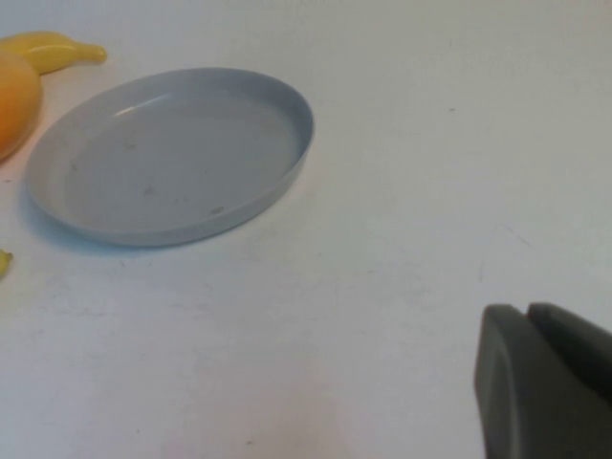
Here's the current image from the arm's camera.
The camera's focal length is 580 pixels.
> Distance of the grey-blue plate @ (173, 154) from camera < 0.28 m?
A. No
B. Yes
A
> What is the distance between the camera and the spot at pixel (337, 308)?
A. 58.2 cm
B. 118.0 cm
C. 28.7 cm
C
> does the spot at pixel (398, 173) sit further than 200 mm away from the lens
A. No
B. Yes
B
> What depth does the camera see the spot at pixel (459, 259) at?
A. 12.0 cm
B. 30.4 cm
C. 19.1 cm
B
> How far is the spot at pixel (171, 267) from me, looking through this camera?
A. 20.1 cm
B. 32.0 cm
B
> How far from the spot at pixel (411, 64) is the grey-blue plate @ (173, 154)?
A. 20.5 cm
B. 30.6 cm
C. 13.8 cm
A
